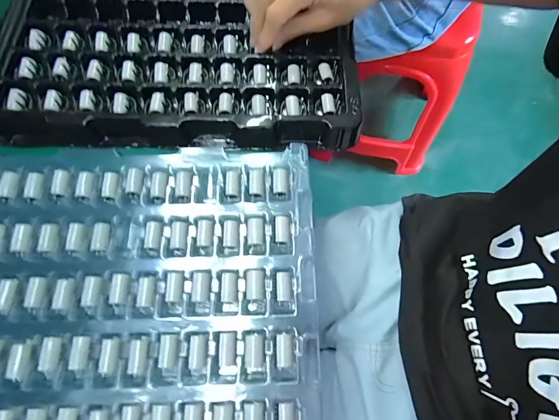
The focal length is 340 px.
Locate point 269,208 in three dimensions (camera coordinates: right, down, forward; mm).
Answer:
(-8, -1, 278)

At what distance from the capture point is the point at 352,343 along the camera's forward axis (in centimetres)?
38.2

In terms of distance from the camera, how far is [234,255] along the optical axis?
26.6 cm

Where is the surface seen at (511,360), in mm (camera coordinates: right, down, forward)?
(185, 119, 272)

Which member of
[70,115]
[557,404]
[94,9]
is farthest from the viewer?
[94,9]

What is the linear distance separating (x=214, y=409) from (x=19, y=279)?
0.170 meters

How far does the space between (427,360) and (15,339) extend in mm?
351

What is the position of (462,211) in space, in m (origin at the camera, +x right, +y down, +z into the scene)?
(0.201, 0.001, 0.372)

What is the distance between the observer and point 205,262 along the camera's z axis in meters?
0.263

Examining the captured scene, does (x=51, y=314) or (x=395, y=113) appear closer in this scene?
(x=51, y=314)

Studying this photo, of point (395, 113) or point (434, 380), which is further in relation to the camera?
point (395, 113)

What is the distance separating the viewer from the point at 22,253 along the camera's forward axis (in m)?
0.264

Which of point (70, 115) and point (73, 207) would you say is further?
point (70, 115)

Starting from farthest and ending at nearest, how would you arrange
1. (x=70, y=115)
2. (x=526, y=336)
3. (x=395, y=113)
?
(x=395, y=113)
(x=70, y=115)
(x=526, y=336)

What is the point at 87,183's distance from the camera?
28.5cm

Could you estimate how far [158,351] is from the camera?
0.790 feet

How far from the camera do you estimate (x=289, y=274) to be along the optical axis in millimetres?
260

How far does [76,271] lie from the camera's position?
26.0cm

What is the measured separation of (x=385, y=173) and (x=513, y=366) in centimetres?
89.1

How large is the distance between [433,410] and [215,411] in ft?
0.716

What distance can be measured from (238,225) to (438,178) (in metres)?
1.046

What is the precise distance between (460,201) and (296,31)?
0.260 metres

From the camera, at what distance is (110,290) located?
0.838ft
